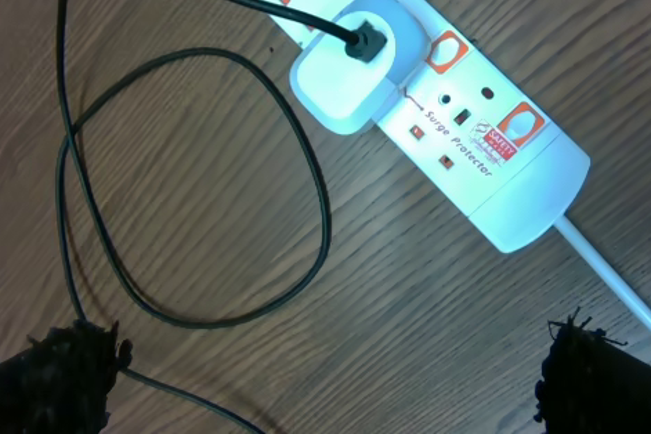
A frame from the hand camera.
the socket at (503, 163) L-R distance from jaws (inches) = 3.4 to the right
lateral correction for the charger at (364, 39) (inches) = 0.5 to the right
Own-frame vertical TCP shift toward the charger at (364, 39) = up
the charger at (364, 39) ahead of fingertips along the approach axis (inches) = 5.4
